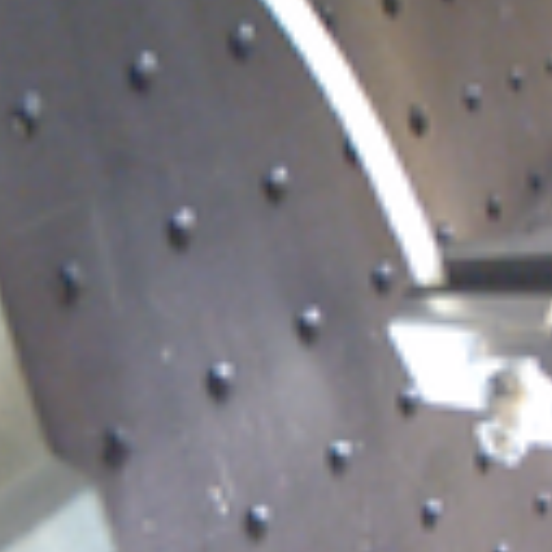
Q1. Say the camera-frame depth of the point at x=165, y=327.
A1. 0.132 m.

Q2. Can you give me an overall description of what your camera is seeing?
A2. I see a close-up, blurry view of a dark grey-brown surface covered in rows of small, round, shiny dots that look like studs or holes. A bright white curved strip comes down from the top, and a shiny metallic-looking part with very bright patches is at the right. In the lower left corner there is a paler area beyond the edge of the dark surface.

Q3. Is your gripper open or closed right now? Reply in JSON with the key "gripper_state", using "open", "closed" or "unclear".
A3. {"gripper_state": "unclear"}

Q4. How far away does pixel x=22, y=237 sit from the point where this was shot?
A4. Depth: 0.117 m.

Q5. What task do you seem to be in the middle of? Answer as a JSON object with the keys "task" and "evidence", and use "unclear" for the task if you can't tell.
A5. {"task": "unclear", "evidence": "The view is a blurry close-up of a dark dotted surface and a shiny part, with no clear action visible."}

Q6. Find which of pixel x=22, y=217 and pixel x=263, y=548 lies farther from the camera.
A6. The more distant is pixel x=263, y=548.

